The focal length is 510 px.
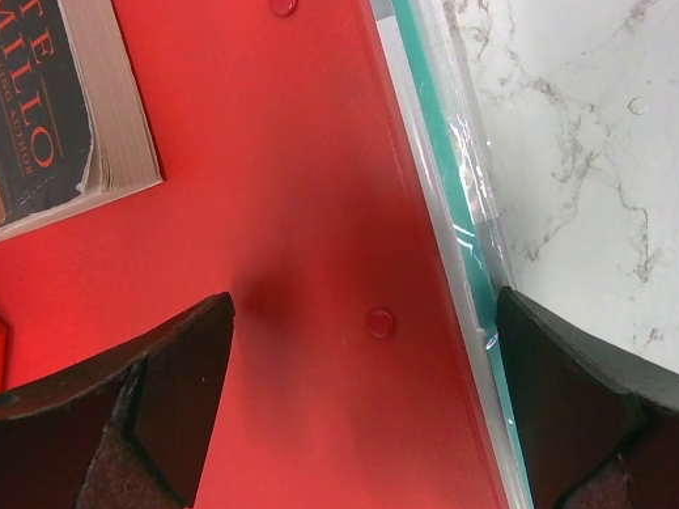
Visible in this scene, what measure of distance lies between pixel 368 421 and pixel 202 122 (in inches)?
4.20

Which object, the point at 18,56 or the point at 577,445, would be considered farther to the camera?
the point at 18,56

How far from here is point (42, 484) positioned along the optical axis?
0.217 ft

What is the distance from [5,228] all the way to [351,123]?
12.6 centimetres

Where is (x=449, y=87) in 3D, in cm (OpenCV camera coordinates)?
(3.3, -5.1, 15.2)

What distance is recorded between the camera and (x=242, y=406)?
177 millimetres

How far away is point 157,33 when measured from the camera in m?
0.16

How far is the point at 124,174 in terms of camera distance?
6.15 inches

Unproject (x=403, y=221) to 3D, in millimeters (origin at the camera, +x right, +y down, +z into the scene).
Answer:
(18, -9, 145)

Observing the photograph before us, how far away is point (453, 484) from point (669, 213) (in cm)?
10.1

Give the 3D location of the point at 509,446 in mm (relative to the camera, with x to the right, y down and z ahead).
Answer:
(50, 56, 148)

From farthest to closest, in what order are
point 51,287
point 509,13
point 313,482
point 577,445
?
point 51,287, point 313,482, point 509,13, point 577,445

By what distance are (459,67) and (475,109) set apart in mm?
13

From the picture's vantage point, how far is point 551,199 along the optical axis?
0.15 meters

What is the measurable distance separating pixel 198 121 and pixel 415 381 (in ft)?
0.34

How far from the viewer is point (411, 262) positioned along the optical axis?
0.15 meters

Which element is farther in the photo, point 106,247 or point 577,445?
point 106,247

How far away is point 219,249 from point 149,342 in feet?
0.21

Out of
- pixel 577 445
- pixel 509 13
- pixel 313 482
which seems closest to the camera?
pixel 577 445

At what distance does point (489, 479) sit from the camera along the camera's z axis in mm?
150

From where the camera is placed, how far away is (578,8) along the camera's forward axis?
0.14 meters

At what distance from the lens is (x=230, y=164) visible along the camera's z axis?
0.16m

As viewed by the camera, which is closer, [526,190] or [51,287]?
[526,190]
